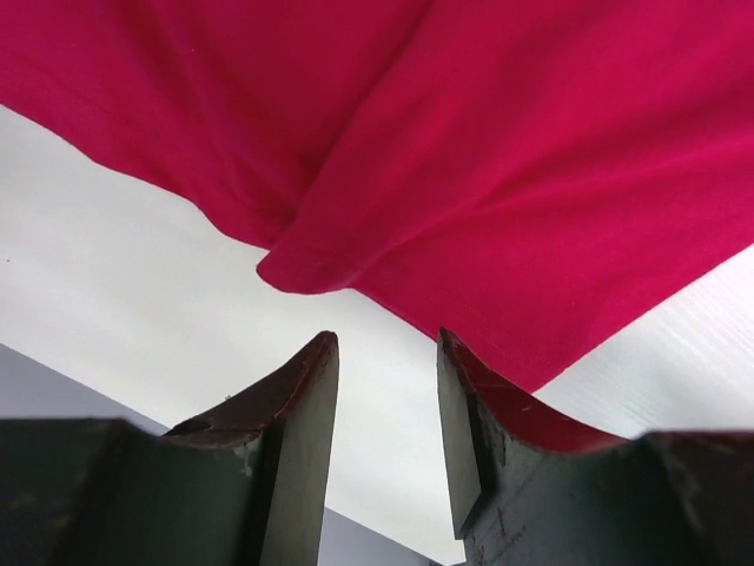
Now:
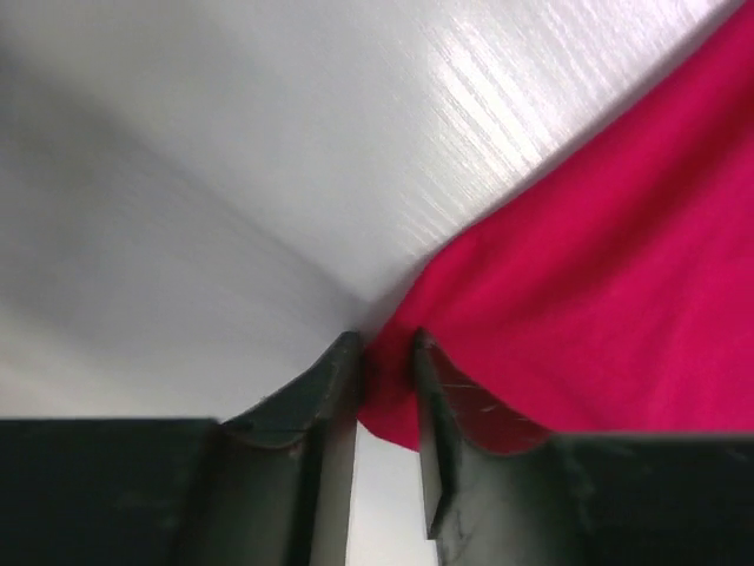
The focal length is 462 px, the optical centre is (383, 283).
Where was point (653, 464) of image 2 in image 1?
on the gripper
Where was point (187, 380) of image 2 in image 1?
[50, 199]
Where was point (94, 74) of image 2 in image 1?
out of view
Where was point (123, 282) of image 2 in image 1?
out of view
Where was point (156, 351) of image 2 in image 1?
[18, 175]
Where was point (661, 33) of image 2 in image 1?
out of view
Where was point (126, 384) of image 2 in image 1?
[17, 205]
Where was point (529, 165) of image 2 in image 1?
out of view
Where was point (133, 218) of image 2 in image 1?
out of view
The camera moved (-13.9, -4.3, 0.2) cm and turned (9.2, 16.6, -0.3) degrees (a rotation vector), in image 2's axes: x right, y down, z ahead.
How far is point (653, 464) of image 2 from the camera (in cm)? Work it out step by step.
Same point in image 1: it moves with the camera, so can't triangulate
Estimated depth ≈ 3.2 cm
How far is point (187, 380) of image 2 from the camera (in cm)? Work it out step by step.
Same point in image 1: (50, 199)
Lens distortion: small
Without the rotation = (50, 199) rotated by (-9.2, -16.6, 0.3) degrees = (-205, 257)
Shift in x = -205 - 187 = -392 px
Pixels from centre = -205 - 383 = -588 px
Depth = (focal length * move right - pixels from centre * move ahead) / shift = (462 * (-13.9) - (-588) * 0.2) / (-392) = (-6421.8 - (-117.6)) / (-392) = -6304.2 / (-392) = 16.1 cm
